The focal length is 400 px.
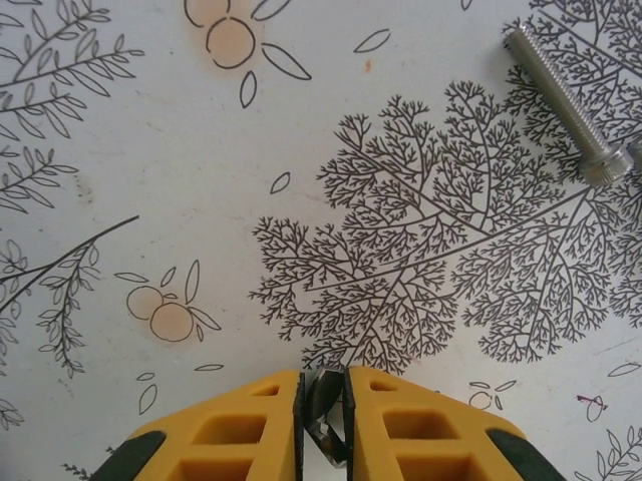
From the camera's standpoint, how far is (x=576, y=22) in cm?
7.6

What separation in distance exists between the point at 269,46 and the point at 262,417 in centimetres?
6.9

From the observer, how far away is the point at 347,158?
0.08m

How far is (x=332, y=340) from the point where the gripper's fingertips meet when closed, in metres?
0.01

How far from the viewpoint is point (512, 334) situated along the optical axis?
93mm

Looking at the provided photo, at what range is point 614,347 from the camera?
9.4 centimetres

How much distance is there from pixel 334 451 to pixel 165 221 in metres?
0.07

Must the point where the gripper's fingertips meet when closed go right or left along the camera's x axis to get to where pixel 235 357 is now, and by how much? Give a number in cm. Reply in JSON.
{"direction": "left", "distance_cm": 2.1}

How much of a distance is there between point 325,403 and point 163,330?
0.04 meters

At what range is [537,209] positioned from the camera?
0.279 ft

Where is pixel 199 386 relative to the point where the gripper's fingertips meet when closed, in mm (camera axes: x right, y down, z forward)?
(-30, 0, 2)

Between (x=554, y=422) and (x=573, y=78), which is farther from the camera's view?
(x=554, y=422)

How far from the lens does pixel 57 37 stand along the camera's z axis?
0.08 metres

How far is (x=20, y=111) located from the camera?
7.9cm

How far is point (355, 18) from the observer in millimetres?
75

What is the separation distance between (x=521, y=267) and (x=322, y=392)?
54mm

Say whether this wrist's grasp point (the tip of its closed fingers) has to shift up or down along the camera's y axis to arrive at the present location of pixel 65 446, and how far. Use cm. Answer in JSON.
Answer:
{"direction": "down", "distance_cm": 1.8}

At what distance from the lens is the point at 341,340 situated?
0.09 meters

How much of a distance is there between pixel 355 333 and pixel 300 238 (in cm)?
2.6

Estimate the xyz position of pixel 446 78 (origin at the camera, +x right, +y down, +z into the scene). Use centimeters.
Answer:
(2.6, -3.2, 7.8)

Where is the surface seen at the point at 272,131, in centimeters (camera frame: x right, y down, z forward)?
(-0.9, -2.2, 8.1)

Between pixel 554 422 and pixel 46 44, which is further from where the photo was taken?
pixel 554 422

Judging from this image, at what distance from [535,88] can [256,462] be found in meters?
0.09

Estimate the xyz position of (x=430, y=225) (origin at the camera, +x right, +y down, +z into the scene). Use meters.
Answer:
(0.025, -0.003, 0.086)
